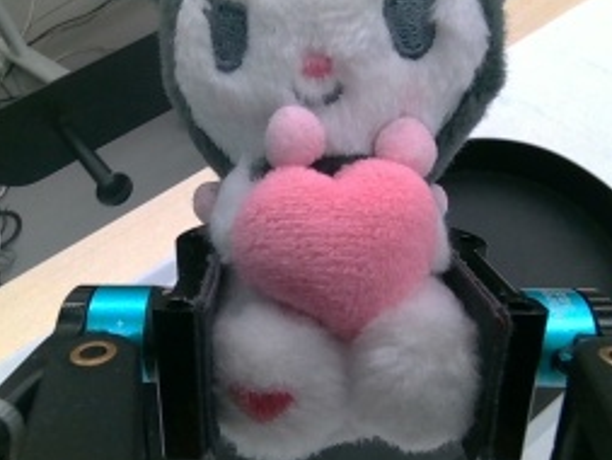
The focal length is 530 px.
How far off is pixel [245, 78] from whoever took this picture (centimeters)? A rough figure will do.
About 7 cm
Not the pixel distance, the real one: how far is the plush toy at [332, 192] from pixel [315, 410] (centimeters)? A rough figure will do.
About 3 cm
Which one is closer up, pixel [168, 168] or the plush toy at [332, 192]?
The plush toy at [332, 192]
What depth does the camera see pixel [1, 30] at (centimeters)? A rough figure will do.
About 146 cm
